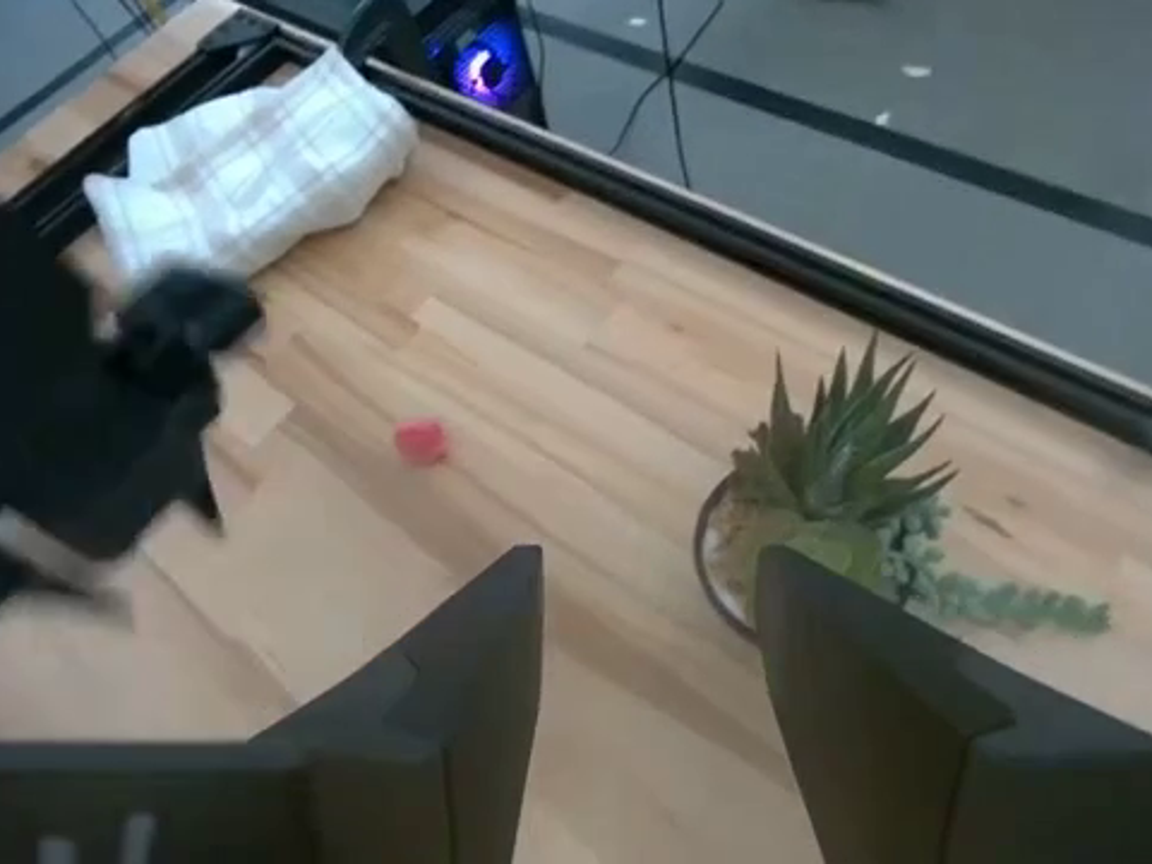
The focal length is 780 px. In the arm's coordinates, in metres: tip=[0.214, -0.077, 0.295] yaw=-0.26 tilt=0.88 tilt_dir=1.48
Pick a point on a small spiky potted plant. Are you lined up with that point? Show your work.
Small spiky potted plant: at (814, 495)
Going straight down, the gripper lands at: (739, 778)
Gap right in the image ≈ 0.046 m
Gap up in the image ≈ 0.110 m
Image right, in the arm's axes = (cos(yaw), sin(yaw)) = (cos(-0.26), sin(-0.26)) = (0.966, -0.257)
Image up, in the arm's axes = (-sin(yaw), cos(yaw)) = (0.257, 0.966)
Move = gap right × image right + gap up × image up = 0.046 × (0.966, -0.257) + 0.110 × (0.257, 0.966) = (0.073, 0.094) m
New position = tip + move = (0.214, -0.077) + (0.073, 0.094) = (0.287, 0.017) m
Distance to move = √(0.073² + 0.094²) = 0.119 m
Lined up (within 0.02 m)? 0.119 ≥ 0.02, so no
